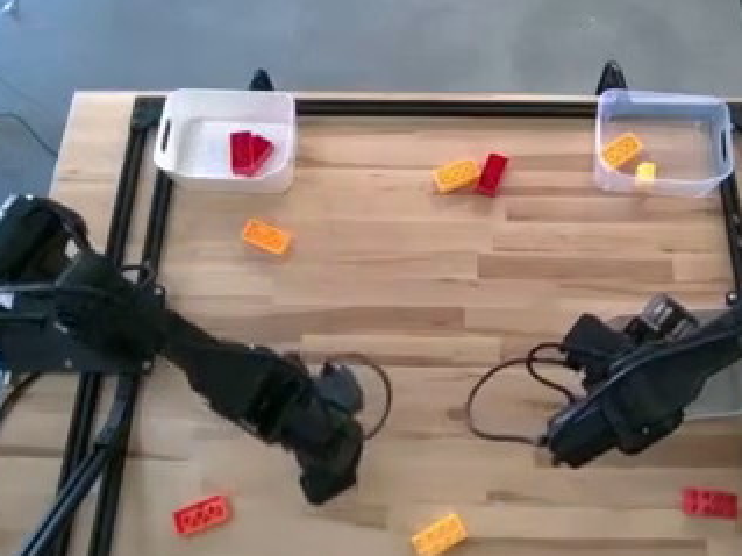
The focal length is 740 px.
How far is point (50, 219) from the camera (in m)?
0.681
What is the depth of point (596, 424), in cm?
70.7
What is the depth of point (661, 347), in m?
0.654
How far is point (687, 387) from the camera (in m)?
0.640
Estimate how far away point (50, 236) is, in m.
0.683
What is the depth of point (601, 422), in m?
0.706
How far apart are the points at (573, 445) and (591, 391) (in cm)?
5.4
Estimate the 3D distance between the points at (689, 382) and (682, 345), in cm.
3.2
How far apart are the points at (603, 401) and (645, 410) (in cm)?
6.4
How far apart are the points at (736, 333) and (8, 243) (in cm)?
64.7
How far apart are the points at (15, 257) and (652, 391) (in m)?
0.577
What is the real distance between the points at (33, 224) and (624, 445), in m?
0.581
